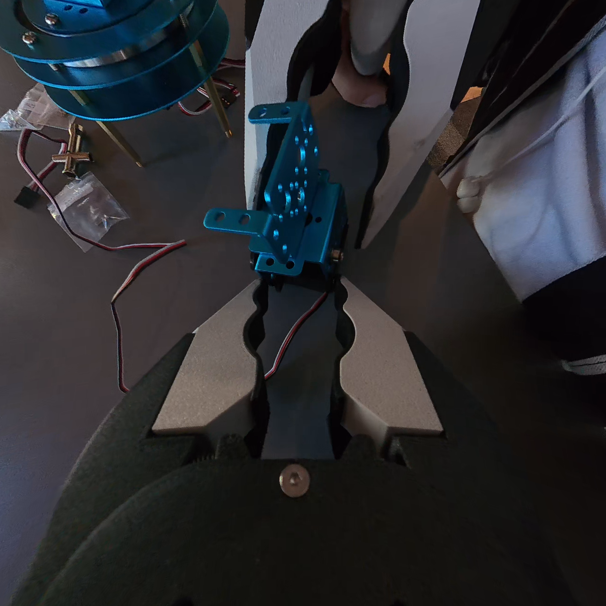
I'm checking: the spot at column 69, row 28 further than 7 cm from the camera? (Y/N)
Y
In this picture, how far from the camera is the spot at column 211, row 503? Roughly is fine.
Approx. 5 cm
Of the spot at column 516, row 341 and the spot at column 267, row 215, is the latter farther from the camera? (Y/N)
N
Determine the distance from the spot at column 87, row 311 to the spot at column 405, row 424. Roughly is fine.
Approx. 19 cm
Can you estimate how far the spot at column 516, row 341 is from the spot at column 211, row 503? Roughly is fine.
Approx. 16 cm
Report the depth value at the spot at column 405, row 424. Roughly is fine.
Approx. 6 cm
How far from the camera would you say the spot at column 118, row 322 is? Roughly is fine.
Approx. 16 cm
